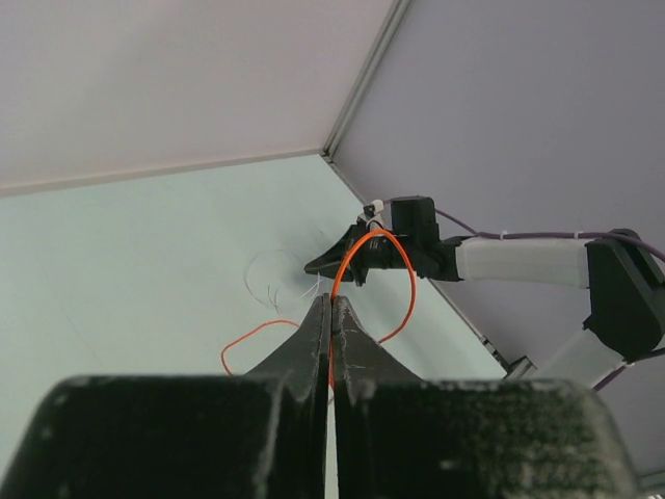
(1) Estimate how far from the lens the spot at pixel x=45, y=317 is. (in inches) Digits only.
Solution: 21.5
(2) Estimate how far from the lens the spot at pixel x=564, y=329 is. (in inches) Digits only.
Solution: 32.8
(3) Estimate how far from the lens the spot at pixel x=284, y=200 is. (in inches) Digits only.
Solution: 35.9
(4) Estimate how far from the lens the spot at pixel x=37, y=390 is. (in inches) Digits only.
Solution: 19.3
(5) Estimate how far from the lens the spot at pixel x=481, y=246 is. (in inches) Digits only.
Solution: 21.7
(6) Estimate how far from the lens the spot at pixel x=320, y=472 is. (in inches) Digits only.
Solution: 2.7
